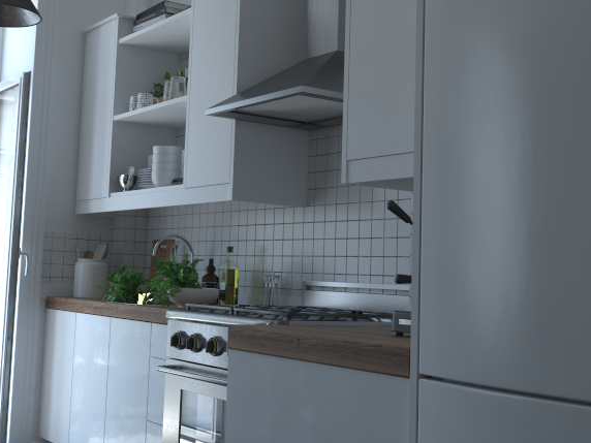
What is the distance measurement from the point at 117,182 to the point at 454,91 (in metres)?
2.85

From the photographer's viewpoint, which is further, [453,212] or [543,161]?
[453,212]

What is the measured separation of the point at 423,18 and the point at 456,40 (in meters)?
0.15

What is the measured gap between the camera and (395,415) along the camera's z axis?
7.22 feet

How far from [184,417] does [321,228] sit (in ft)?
3.22

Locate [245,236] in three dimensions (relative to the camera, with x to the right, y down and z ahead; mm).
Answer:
(-236, 71, 4255)

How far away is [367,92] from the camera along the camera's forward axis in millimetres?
2832

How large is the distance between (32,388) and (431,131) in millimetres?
3292

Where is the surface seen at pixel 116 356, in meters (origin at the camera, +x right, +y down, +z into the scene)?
(-0.82, 0.61, 4.12)

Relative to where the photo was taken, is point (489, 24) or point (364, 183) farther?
point (364, 183)

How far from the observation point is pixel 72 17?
496cm

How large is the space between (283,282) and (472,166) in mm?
2058

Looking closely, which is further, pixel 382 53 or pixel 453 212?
pixel 382 53

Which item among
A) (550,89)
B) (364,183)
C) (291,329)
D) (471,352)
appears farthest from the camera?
(364,183)

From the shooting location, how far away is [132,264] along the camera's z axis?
4.99 meters

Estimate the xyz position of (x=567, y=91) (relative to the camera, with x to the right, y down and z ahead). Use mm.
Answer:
(535, -259, 1838)

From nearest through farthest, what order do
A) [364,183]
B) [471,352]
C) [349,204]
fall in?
[471,352] < [364,183] < [349,204]

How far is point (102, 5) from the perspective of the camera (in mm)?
5074

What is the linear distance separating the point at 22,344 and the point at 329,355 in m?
2.79

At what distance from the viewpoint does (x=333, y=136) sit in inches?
149

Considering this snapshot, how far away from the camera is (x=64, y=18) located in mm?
4930

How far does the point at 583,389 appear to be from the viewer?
5.84ft

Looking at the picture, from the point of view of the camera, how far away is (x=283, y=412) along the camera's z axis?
255cm
